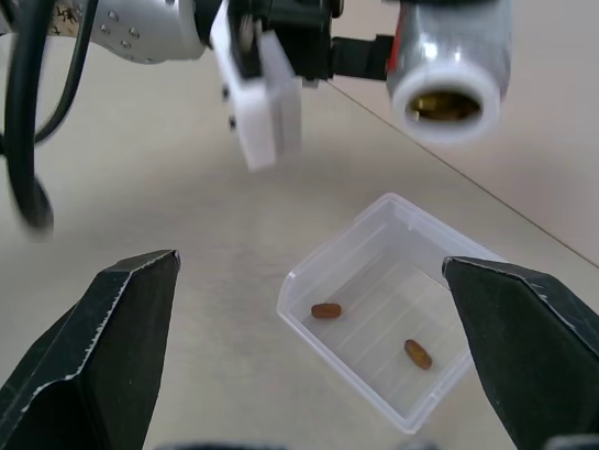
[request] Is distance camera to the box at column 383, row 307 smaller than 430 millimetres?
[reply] Yes.
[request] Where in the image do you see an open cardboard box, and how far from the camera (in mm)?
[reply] This photo doesn't show any open cardboard box.
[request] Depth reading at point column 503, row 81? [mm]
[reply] Around 167 millimetres.
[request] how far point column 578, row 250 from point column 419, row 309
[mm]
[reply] Around 127 millimetres.
